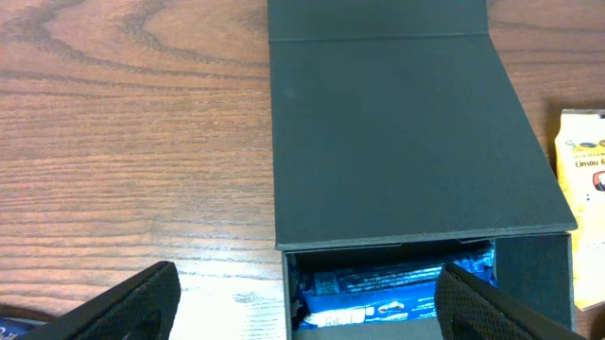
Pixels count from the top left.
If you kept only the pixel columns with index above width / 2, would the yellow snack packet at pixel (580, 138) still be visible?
Yes.
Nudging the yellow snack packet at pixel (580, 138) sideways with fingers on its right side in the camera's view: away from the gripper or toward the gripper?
Toward the gripper.
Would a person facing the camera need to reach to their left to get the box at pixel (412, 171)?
Yes.
